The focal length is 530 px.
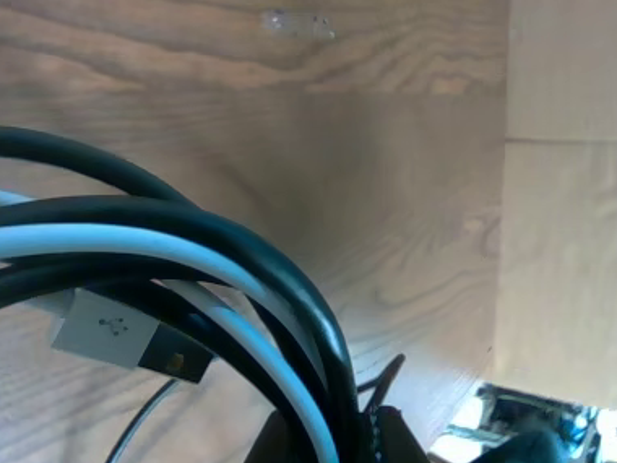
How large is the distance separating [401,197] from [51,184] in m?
0.359

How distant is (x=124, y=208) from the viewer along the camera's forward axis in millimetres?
72

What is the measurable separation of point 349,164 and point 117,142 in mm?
223

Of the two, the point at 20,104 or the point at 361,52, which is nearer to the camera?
the point at 20,104

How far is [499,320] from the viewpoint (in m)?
0.857

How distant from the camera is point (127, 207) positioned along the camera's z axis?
7.2 centimetres

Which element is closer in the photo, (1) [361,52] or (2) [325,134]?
(2) [325,134]

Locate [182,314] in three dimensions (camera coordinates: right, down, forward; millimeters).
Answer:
(-18, 12, 78)

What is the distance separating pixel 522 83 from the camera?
759 mm

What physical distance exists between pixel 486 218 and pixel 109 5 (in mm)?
623

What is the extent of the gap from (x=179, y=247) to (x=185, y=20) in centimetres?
26.3

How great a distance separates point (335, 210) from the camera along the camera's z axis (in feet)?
1.442

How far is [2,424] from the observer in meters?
0.239

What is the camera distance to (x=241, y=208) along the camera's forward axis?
34.9cm

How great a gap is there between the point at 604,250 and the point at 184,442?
659 millimetres

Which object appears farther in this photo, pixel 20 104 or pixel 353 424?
pixel 20 104

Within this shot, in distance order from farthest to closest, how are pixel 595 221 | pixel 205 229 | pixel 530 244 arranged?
pixel 530 244
pixel 595 221
pixel 205 229

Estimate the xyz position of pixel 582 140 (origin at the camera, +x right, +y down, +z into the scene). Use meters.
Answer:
(0.385, -0.128, 0.728)

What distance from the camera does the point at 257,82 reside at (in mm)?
351

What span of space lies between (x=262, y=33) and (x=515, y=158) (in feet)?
1.828

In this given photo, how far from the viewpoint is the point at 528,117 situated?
76.5cm

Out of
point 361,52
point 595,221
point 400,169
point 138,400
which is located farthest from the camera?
point 595,221

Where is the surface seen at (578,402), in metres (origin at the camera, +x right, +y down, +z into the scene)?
(0.428, 0.270, 0.808)
